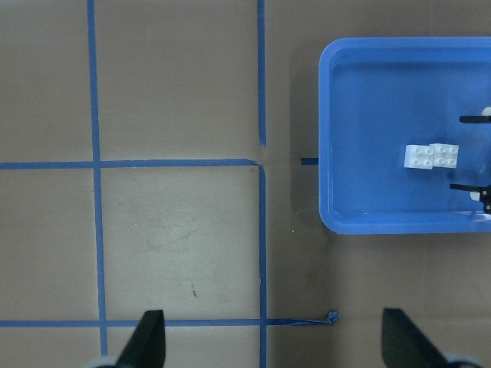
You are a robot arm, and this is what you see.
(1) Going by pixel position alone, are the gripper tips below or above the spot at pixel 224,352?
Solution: above
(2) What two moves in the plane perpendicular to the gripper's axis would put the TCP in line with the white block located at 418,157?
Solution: 22.2 cm right, 5.8 cm up
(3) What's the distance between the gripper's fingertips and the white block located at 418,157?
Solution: roughly 41.4 cm
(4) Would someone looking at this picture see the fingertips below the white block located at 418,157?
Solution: yes
